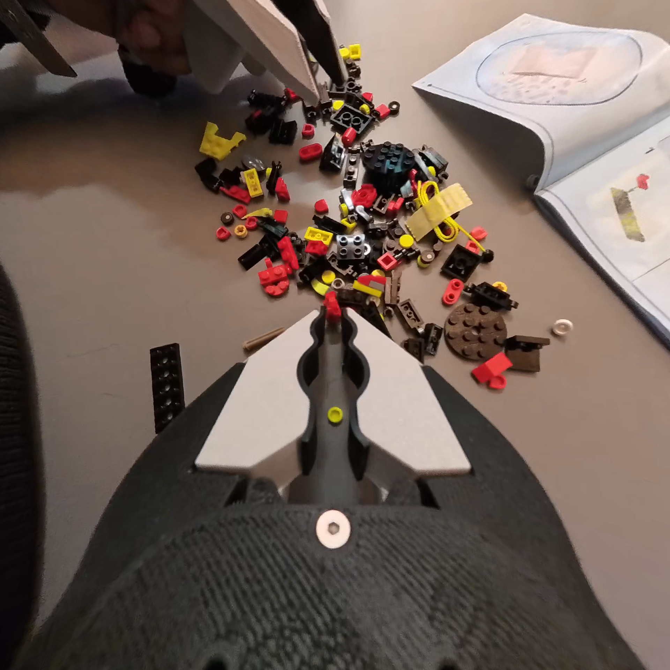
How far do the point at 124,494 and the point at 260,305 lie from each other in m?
0.121

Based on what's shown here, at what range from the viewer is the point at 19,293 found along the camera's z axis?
0.600ft

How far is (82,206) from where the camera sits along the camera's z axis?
0.195 meters

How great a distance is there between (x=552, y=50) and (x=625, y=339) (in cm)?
18.1

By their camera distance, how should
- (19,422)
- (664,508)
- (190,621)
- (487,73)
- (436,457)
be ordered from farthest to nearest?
(487,73)
(19,422)
(664,508)
(436,457)
(190,621)

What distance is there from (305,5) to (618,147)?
0.632ft

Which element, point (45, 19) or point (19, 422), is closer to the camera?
point (19, 422)

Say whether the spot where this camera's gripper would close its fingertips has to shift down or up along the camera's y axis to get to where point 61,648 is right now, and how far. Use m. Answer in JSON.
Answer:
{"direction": "down", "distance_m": 0.060}

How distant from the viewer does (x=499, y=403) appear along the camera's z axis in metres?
0.145

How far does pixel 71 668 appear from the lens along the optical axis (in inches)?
1.43

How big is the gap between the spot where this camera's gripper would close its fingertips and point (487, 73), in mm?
183

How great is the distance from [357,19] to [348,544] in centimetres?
32.4

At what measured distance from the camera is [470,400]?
14.6 cm

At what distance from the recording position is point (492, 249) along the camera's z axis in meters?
0.164

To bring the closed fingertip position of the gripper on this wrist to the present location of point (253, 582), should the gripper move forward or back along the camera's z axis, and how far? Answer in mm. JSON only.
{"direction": "back", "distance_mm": 109}

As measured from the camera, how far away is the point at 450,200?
0.511 ft

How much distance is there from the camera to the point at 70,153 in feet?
0.678

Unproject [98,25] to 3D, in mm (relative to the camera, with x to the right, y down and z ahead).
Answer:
(-144, -189, 171)

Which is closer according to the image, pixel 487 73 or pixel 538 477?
pixel 538 477

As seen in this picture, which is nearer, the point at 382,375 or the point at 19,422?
the point at 382,375

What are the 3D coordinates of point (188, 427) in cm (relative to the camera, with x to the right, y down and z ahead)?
(-3.8, 2.4, 7.3)

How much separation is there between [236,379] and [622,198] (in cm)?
22.7

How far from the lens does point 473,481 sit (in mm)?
61

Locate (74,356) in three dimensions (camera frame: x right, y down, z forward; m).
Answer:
(-0.157, 0.013, 0.170)

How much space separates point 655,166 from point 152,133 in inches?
12.81

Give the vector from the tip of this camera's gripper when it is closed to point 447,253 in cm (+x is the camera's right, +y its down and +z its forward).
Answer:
(6.7, -3.4, 1.4)

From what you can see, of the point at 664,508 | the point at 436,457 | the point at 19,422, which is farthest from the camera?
the point at 19,422
